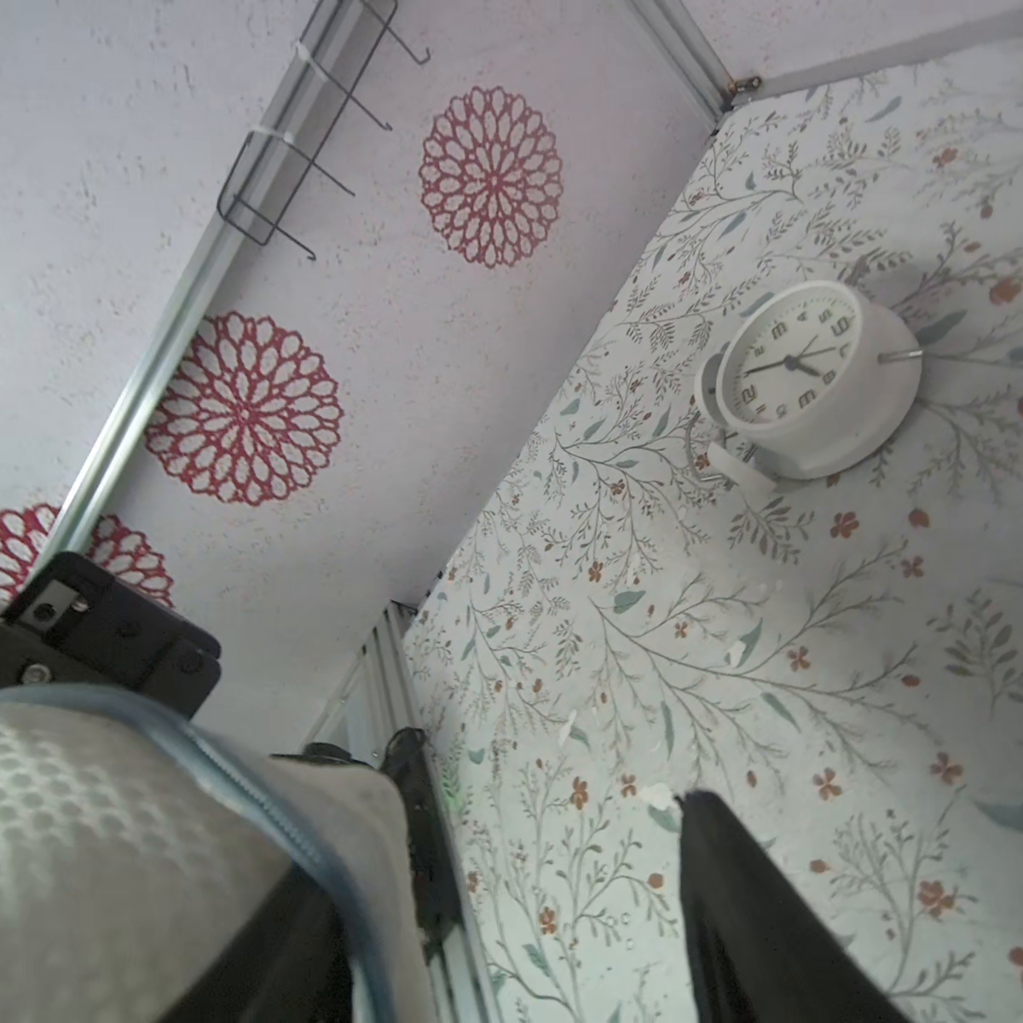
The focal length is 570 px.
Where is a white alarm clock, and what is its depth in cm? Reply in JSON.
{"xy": [806, 385], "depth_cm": 35.4}
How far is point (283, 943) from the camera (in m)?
0.065
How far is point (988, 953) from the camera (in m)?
0.228
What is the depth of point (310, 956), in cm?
6.9
